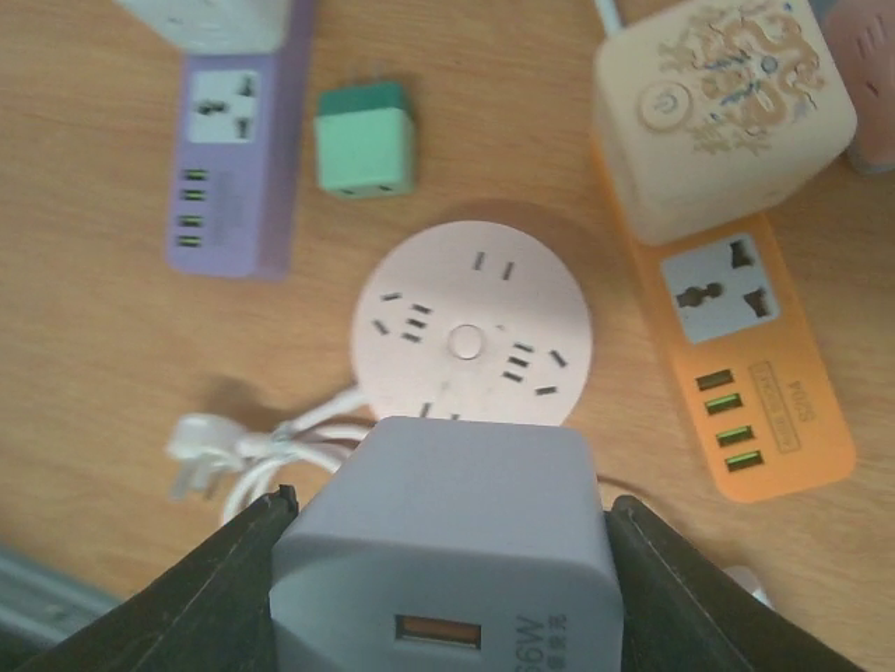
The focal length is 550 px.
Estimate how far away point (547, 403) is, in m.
0.22
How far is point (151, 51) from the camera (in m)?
0.30
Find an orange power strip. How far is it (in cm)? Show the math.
Location: (744, 357)
Opposite edges: (654, 334), (791, 281)
Size in the image = sqrt((791 - 654)^2 + (334 - 281)^2) = 147 px
Actual size: about 5.1 cm
Depth = focal length * actual size / size in the image = 550 * 5.1 / 147 = 19.1 cm
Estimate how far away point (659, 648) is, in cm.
6.8
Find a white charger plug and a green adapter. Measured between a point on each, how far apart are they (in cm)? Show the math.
White charger plug: at (452, 552), depth: about 7.4 cm
Green adapter: at (361, 125), depth: about 24.1 cm
Gap across the image: about 12.6 cm
Depth gap = 24.1 - 7.4 = 16.7 cm
Distance = sqrt(gap across the image^2 + depth gap^2) = sqrt(12.6^2 + 16.7^2) = 20.9 cm
